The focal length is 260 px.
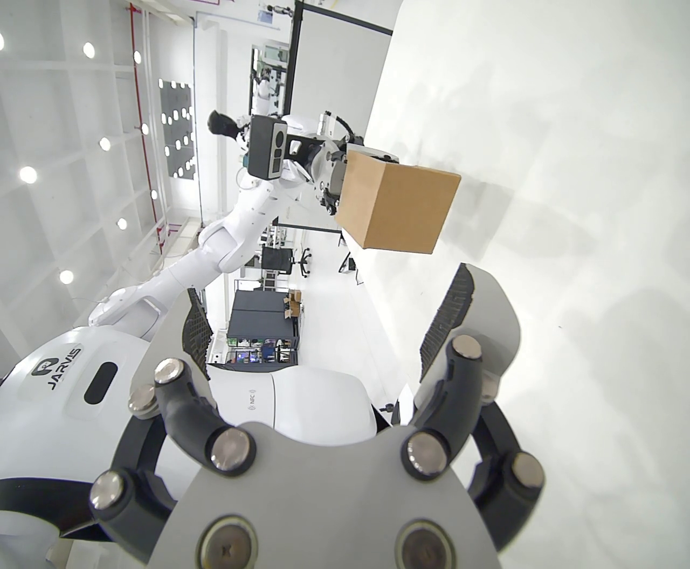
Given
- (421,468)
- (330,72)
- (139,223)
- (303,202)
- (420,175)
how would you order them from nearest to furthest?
(421,468) → (420,175) → (330,72) → (303,202) → (139,223)

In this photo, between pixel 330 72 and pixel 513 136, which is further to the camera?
pixel 330 72

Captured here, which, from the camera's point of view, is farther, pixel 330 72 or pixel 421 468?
pixel 330 72

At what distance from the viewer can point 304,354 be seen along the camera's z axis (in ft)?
16.55

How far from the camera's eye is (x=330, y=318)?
11.901ft

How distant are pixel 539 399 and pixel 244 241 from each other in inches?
20.95

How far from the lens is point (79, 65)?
3424 mm

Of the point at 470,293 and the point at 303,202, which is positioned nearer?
the point at 470,293

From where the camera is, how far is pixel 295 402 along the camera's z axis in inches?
17.68

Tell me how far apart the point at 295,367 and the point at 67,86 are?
5389 millimetres

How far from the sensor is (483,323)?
7.8 centimetres

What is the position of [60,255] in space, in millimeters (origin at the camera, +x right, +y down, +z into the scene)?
(-3887, -284, 3543)

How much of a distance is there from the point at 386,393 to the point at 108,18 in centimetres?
664.8

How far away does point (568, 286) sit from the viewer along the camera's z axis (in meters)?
0.20

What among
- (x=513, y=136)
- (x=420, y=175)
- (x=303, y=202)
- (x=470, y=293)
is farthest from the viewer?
(x=303, y=202)

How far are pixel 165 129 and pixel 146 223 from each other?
198.5cm

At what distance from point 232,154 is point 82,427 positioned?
6.29 metres

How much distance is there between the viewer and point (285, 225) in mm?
1113

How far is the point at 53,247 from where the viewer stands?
11.220ft

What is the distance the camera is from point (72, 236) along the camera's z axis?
12.206 ft

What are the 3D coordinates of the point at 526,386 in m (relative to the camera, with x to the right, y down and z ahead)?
(0.182, 0.104, 0.229)

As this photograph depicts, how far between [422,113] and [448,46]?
0.324 ft

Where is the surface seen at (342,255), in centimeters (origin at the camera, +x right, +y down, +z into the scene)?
(12.1, -25.2, 335.8)
